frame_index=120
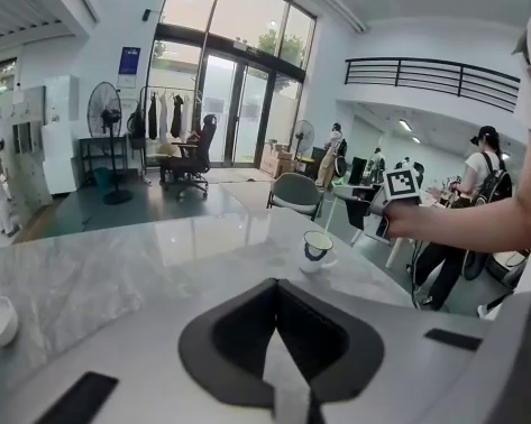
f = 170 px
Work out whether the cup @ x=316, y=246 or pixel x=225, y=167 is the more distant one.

pixel x=225, y=167

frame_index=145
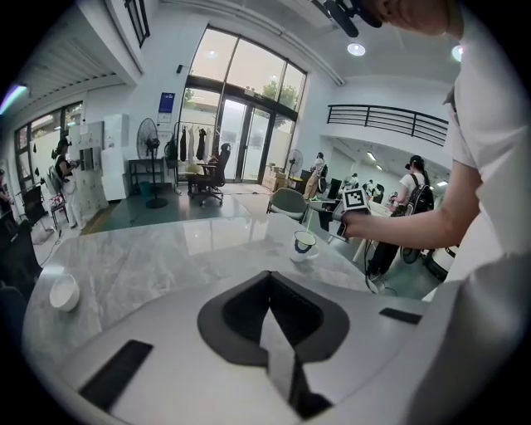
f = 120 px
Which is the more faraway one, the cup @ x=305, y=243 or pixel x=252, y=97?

pixel x=252, y=97

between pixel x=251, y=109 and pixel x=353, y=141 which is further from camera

pixel x=353, y=141

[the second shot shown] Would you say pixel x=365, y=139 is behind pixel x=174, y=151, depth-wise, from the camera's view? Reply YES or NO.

YES

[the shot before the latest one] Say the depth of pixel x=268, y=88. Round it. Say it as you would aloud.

eleven feet

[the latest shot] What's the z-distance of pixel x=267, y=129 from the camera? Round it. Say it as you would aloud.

twelve feet

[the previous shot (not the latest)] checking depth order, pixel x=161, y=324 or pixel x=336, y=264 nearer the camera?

pixel x=161, y=324

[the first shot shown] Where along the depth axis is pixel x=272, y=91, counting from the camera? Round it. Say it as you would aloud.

eleven feet

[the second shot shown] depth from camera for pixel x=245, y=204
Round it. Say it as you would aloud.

nine feet

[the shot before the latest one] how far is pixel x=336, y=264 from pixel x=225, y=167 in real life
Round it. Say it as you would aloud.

twelve feet

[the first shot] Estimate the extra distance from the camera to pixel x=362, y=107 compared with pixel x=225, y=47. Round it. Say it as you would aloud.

seven feet

